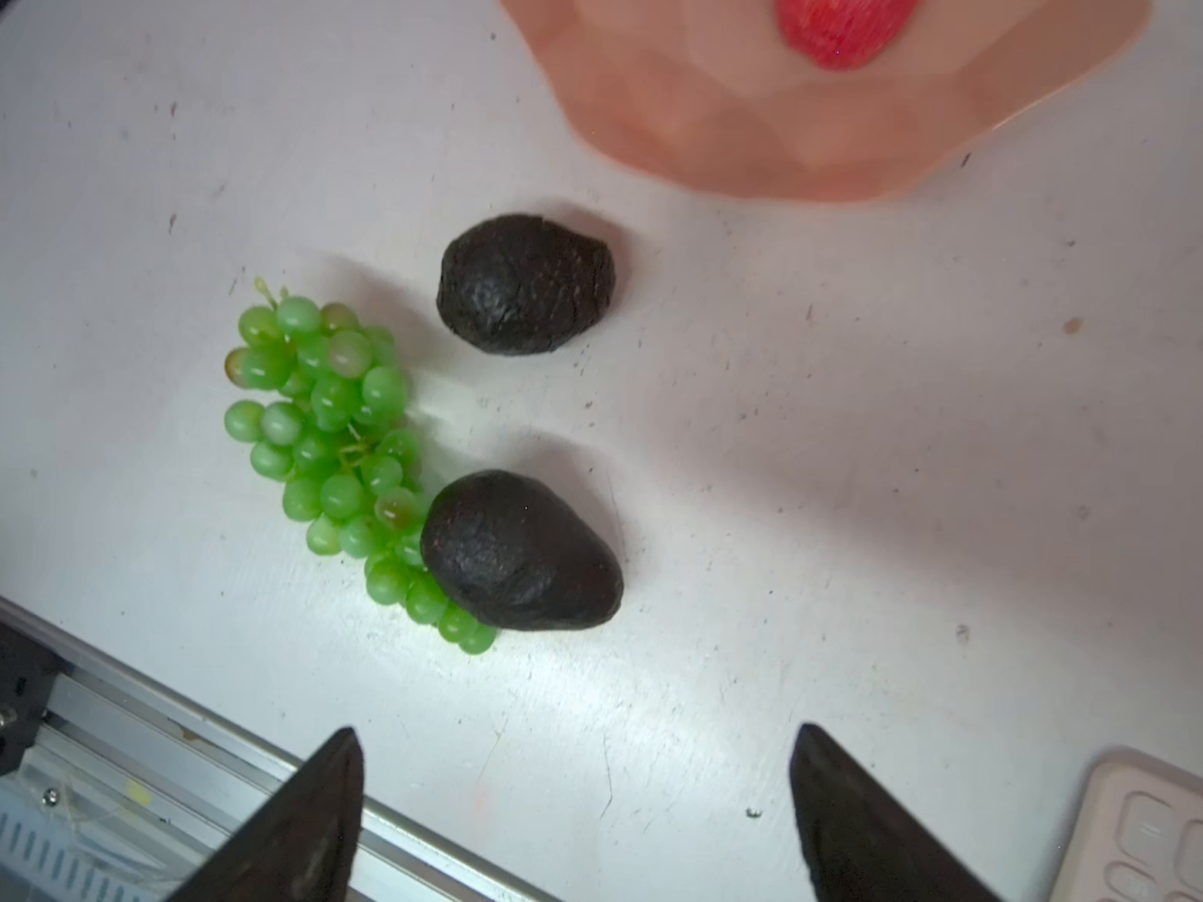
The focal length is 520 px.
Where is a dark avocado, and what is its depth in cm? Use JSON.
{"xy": [518, 559], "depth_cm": 20.4}
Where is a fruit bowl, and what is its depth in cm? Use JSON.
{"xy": [683, 88], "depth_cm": 24.9}
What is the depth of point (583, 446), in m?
0.26
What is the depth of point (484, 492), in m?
0.21
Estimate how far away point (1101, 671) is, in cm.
22.1
